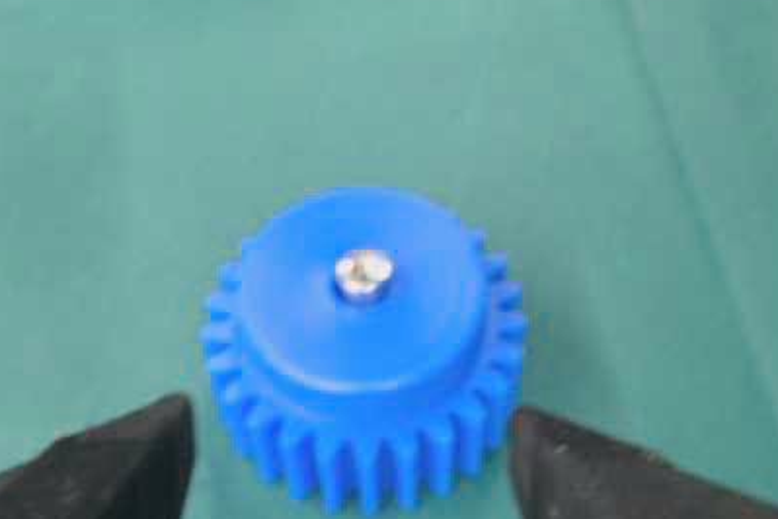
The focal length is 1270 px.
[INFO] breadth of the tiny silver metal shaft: 13mm
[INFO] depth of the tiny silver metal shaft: 294mm
